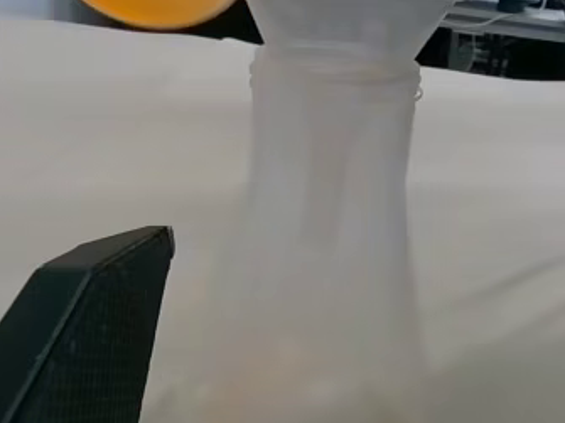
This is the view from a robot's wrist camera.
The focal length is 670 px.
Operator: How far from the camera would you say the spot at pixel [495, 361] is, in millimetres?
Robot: Maybe 274 millimetres.
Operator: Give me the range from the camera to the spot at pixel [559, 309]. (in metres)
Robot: Roughly 0.319 metres from the viewpoint.
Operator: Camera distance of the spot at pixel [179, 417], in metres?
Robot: It's 0.235 metres away.
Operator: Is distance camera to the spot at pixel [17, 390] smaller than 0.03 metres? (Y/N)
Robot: N
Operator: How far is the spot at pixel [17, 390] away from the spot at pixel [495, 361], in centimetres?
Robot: Around 24.6 centimetres.
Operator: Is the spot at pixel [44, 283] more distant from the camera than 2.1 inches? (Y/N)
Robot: Y
